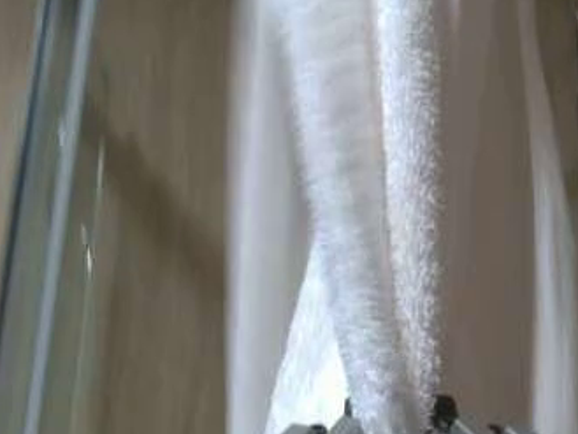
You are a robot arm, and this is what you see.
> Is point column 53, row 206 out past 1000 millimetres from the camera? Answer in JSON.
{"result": false}
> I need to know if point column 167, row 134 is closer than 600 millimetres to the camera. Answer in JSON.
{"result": false}
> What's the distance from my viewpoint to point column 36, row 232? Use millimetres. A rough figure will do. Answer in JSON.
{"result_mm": 816}
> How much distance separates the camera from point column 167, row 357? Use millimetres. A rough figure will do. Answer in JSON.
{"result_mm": 930}
